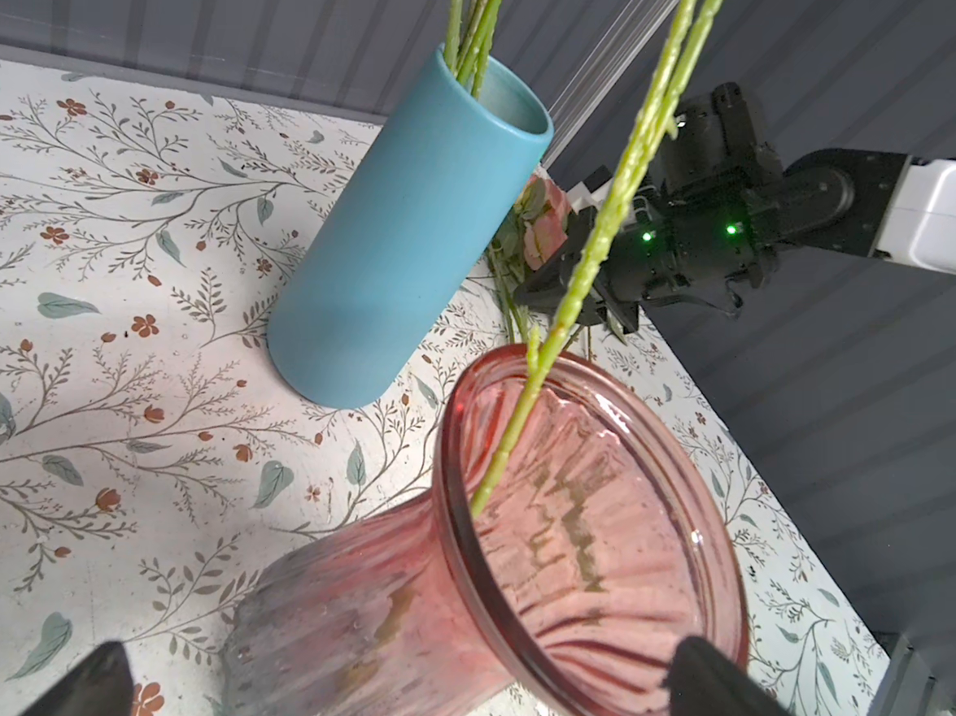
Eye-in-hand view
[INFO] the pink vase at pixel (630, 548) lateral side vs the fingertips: right
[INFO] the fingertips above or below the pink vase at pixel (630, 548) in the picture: below
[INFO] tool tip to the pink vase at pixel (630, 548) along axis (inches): 3
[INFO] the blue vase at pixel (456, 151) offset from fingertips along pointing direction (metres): 0.20
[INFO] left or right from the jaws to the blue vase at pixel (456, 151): right
